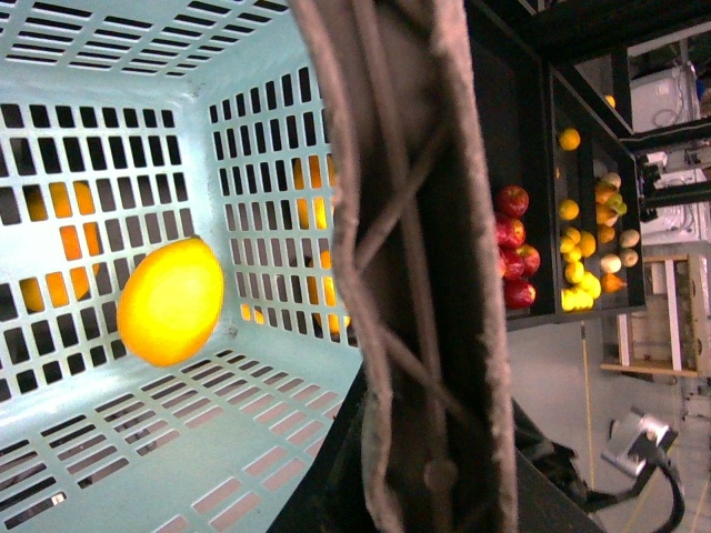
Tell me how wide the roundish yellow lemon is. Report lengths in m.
0.065m

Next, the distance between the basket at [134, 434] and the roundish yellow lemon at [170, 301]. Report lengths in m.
0.082m

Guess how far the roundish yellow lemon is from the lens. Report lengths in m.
0.278m

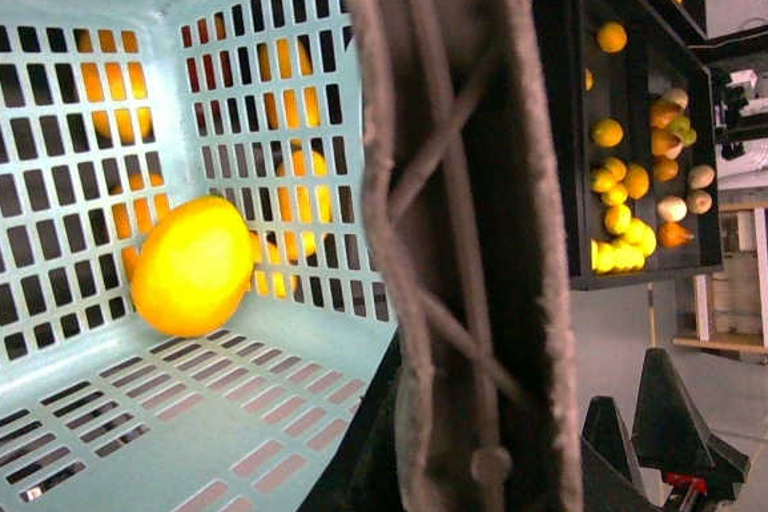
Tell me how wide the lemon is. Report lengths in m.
0.064m

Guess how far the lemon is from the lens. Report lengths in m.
0.291m

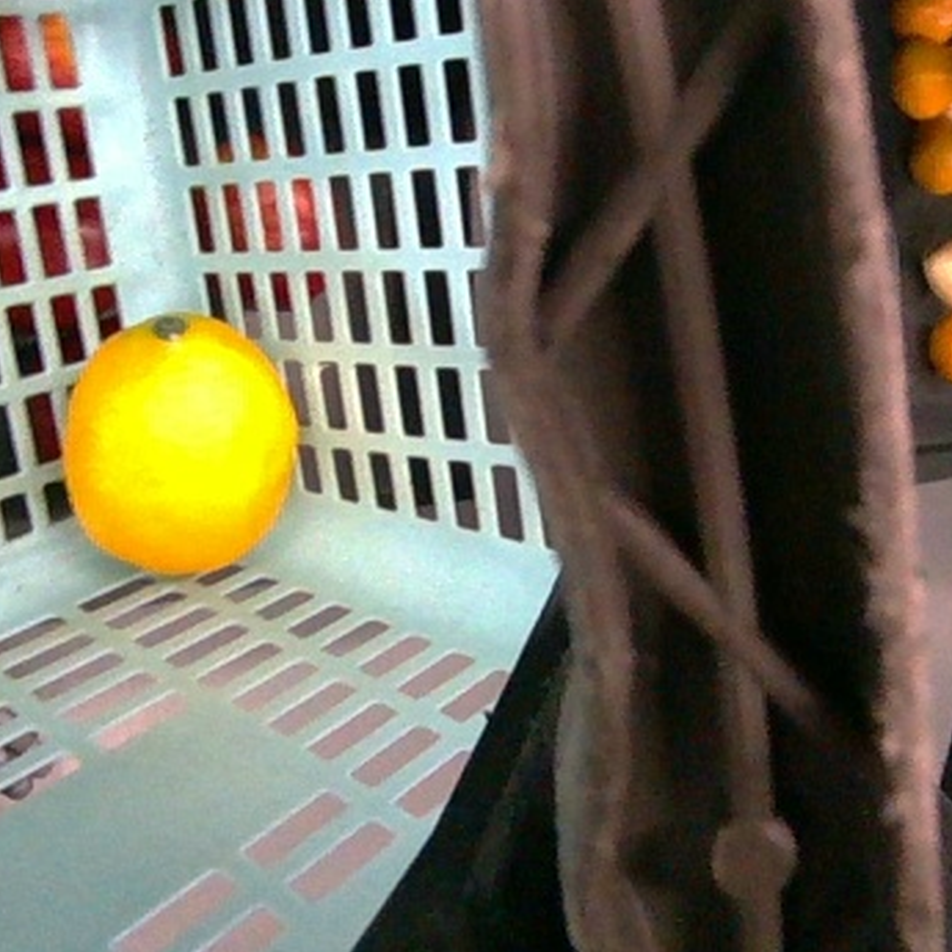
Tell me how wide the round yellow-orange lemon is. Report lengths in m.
0.063m

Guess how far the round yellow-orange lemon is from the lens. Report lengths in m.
0.297m

